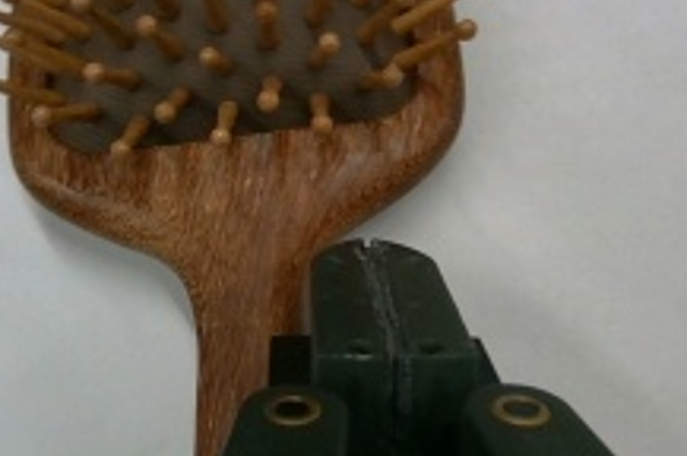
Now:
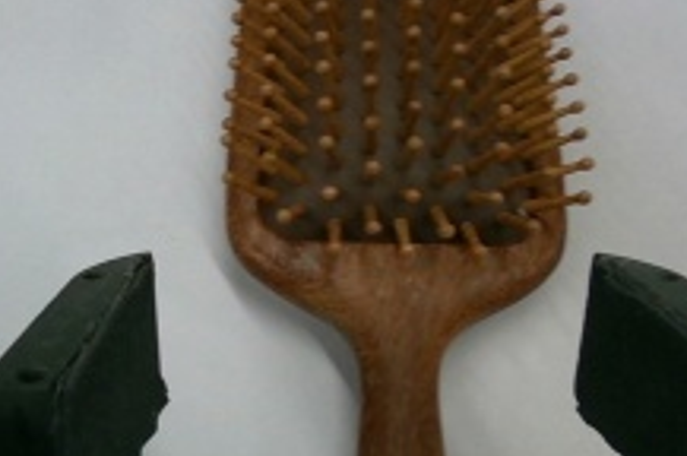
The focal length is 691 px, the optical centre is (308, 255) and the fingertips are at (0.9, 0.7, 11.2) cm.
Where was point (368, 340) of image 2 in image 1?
[198, 271]
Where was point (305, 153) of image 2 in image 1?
[88, 35]
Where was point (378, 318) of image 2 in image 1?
[209, 240]
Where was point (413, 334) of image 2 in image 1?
[257, 254]
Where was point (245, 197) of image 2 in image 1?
[27, 109]
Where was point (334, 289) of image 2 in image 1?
[148, 211]
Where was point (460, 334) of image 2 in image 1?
[329, 243]
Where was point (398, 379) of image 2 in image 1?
[239, 318]
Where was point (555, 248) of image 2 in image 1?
[449, 111]
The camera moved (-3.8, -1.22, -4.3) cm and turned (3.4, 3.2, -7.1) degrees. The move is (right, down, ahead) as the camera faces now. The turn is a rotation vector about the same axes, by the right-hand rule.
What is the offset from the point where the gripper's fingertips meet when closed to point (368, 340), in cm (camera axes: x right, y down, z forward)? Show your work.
Match in image 1: (198, 271)
Lens distortion: small
With the camera's turn undone = (198, 271) rotated by (-3.4, -3.2, 7.1) degrees = (154, 296)
Parallax in x = 154 − 368 = -214 px
Pixels from centre = 154 − 308 = -154 px
Depth = (focal length × move right − pixels from centre × move ahead) / parallax = (691 × (-3.8) − (-154) × (-4.3)) / (-214) = (-2625.8 − 662.2) / (-214) = -3288 / (-214) = 15.4 cm
Right of the camera = (x − centre x) × depth / focal length = (368 − 308) × 15.4 / 691 = 1.3 cm
Down from the camera = (y − centre y) × depth / focal length = (340 − 255) × 15.4 / 691 = 1.9 cm
From the fingertips = (right, down, depth) − fingertips = (1.3, 1.9, 15.4) − (0.9, 0.7, 11.2) = (0.4, 1.2, 4.2) cm
Would the fingertips close on that exact spot? no
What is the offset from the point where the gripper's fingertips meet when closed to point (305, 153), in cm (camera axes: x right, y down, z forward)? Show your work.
Match in image 1: (88, 35)
Lens distortion: small
With the camera's turn undone = (88, 35) rotated by (-3.4, -3.2, 7.1) degrees = (76, 48)
Parallax in x = 76 − 305 = -229 px
Pixels from centre = 76 − 308 = -232 px
Depth = (focal length × move right − pixels from centre × move ahead) / parallax = (691 × (-3.8) − (-232) × (-4.3)) / (-229) = (-2625.8 − 997.6) / (-229) = -3623.4 / (-229) = 15.8 cm
Right of the camera = (x − centre x) × depth / focal length = (305 − 308) × 15.8 / 691 = -0.1 cm
Down from the camera = (y − centre y) × depth / focal length = (153 − 255) × 15.8 / 691 = -2.3 cm
From the fingertips = (right, down, depth) − fingertips = (-0.1, -2.3, 15.8) − (0.9, 0.7, 11.2) = (-1.0, -3.0, 4.6) cm
Would the fingertips close on that exact spot? no
